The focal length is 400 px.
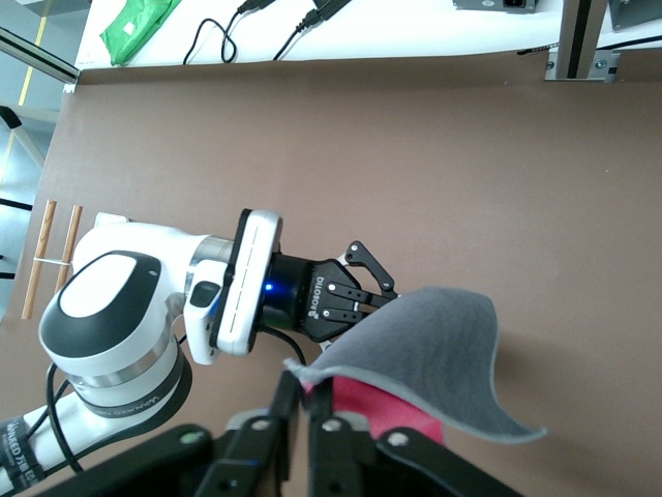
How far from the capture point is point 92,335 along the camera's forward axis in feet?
1.071

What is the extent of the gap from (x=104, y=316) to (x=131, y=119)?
80.9 cm

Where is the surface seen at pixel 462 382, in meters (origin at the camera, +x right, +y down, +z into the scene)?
(0.061, 0.062, 0.187)

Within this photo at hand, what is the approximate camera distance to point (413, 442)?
0.107 m

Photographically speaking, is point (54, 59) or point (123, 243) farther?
point (54, 59)

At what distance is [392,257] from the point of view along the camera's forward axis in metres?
0.620

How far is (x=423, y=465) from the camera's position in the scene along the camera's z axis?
0.322 feet

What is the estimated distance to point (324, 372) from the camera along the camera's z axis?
149 mm

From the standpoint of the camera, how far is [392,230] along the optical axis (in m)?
0.628

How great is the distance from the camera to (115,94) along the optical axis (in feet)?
3.373

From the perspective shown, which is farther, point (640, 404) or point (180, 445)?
point (640, 404)

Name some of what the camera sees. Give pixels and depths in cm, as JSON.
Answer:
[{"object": "rack", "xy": [47, 259], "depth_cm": 104.1}]

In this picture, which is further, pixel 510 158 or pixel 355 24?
pixel 355 24

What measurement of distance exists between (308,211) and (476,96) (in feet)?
1.060

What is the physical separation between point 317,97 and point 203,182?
0.294m

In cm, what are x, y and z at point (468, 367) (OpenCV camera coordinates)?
(6.6, 5.7, 19.6)

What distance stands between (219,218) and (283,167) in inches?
6.66

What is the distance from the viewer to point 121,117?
1.000m
